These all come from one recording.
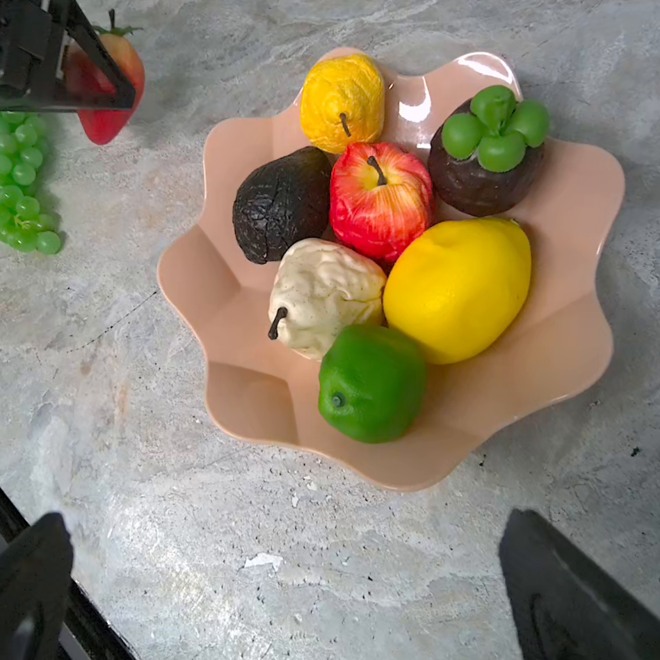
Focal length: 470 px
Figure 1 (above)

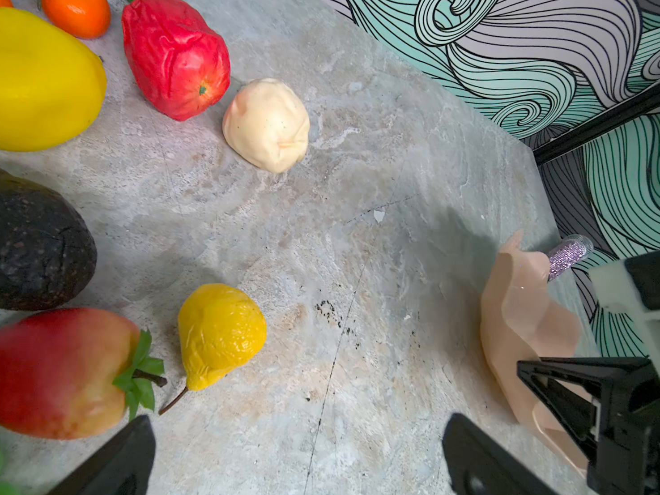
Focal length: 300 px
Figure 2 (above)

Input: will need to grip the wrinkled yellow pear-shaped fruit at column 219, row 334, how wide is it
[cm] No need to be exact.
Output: 5
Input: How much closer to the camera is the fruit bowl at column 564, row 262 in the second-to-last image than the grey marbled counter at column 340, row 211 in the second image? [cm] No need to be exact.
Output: 8
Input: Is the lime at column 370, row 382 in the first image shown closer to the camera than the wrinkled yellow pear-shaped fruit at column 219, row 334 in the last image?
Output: Nope
